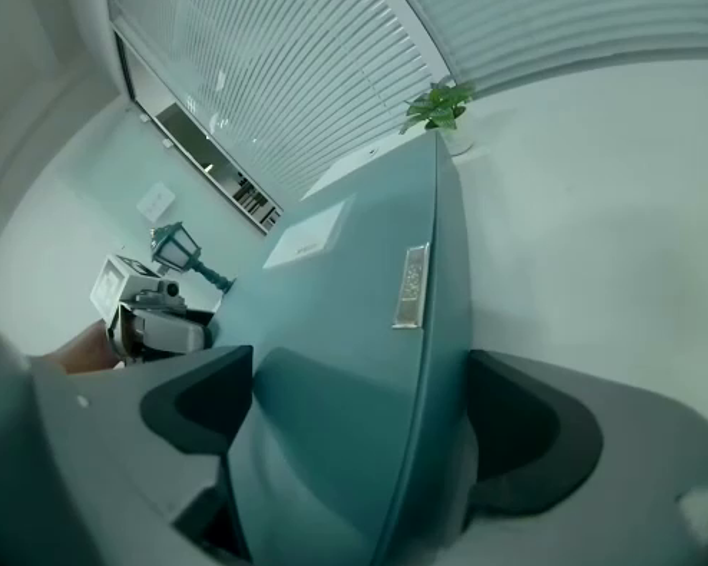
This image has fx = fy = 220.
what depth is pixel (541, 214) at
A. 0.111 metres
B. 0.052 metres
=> A. 0.111 metres
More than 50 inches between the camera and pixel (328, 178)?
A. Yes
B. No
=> B. No
